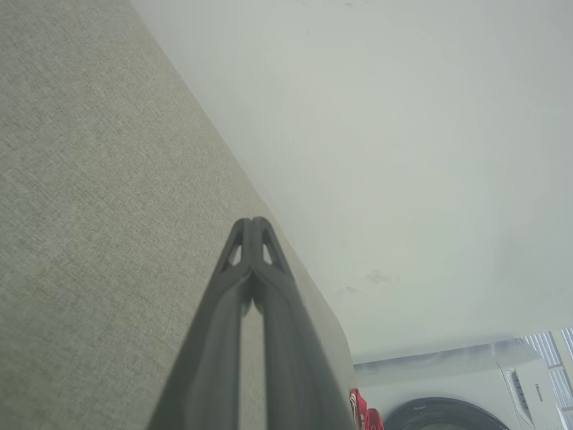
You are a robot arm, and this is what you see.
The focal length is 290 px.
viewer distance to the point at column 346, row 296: 992 mm.
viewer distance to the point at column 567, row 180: 696 mm.
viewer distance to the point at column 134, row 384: 167 mm.
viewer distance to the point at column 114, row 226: 185 mm.
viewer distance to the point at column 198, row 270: 248 mm.
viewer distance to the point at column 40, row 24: 175 mm.
